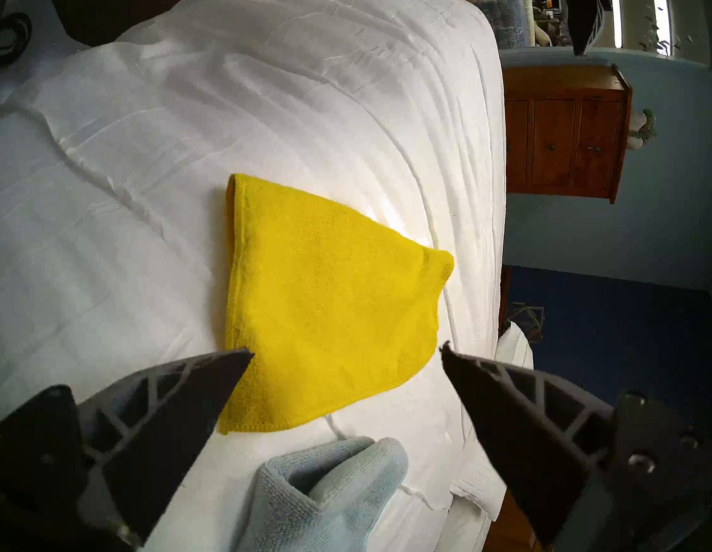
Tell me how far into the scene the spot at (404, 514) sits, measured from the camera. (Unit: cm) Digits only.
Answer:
42.4
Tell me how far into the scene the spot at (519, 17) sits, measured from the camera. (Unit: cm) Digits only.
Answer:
247.5
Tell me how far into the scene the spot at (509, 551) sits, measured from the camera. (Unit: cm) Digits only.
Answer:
131.6
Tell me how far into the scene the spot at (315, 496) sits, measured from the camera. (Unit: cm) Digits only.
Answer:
15.4
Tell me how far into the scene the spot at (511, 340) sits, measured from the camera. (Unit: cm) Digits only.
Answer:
147.1
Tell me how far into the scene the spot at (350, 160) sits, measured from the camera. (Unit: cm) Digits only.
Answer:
23.8
